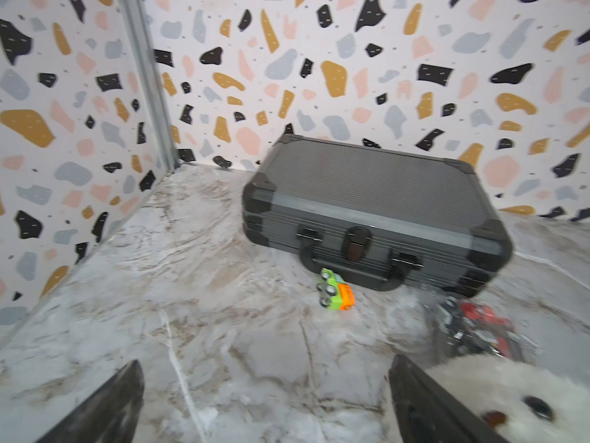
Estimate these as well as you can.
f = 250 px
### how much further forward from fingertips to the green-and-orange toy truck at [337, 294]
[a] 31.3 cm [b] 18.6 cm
[b] 18.6 cm

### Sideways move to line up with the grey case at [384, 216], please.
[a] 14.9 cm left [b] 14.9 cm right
[b] 14.9 cm right

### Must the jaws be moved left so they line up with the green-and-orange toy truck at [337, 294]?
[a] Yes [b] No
[b] No

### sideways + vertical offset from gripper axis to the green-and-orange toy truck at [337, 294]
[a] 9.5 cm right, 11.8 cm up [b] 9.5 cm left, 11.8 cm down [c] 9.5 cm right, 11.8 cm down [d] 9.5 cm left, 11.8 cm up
[c] 9.5 cm right, 11.8 cm down

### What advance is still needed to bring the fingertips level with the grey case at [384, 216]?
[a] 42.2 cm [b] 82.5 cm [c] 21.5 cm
[c] 21.5 cm

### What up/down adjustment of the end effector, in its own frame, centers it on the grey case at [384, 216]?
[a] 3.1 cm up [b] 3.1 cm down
[b] 3.1 cm down

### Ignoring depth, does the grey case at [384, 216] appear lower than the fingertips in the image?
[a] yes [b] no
[b] no

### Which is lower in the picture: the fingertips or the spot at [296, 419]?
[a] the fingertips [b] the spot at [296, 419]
[b] the spot at [296, 419]

